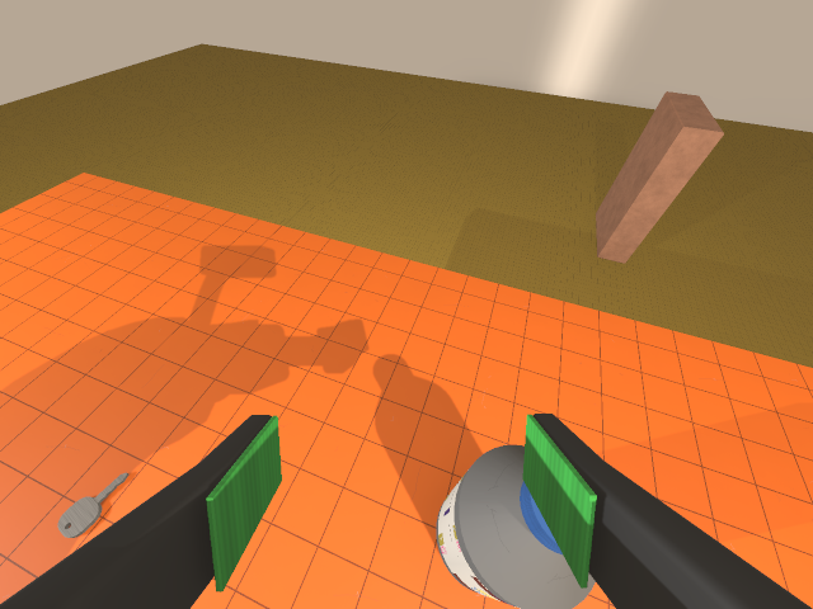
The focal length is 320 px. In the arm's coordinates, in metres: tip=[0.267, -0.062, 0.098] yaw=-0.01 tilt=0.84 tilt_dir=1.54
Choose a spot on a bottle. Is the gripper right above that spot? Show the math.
Bottle: pixel (504, 538)
Going straight down, the gripper lands at: (398, 513)
Error right in the picture ≈ 0.044 m
Error up in the picture ≈ -0.023 m
Picture right, in the arm's axes = (cos(yaw), sin(yaw)) = (cos(-0.01), sin(-0.01)) = (1.000, -0.010)
Picture up, in the arm's axes = (-sin(yaw), cos(yaw)) = (0.010, 1.000)
Move = error right * picture right + error up * picture up = 0.044 * (1.000, -0.010) + (-0.023) * (0.010, 1.000) = (0.044, -0.023) m
Goal = tip + move = (0.267, -0.062) + (0.044, -0.023) = (0.311, -0.085) m
Length of the move = sqrt(0.044^2 + (-0.023)^2) = 0.050 m
Lined up (within 0.02 m)? 0.050 >= 0.02, so no
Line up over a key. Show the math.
Key: pixel (85, 511)
Going straight down, the gripper lands at: (398, 513)
Error right in the picture ≈ -0.239 m
Error up in the picture ≈ 0.003 m
Picture right, in the arm's axes = (cos(yaw), sin(yaw)) = (cos(-0.01), sin(-0.01)) = (1.000, -0.010)
Picture up, in the arm's axes = (-sin(yaw), cos(yaw)) = (0.010, 1.000)
Move = error right * picture right + error up * picture up = -0.239 * (1.000, -0.010) + 0.003 * (0.010, 1.000) = (-0.239, 0.005) m
Goal = tip + move = (0.267, -0.062) + (-0.239, 0.005) = (0.028, -0.057) m
Length of the move = sqrt((-0.239)^2 + 0.005^2) = 0.239 m
Lined up to begin with (within 0.02 m)? 0.239 >= 0.02, so no
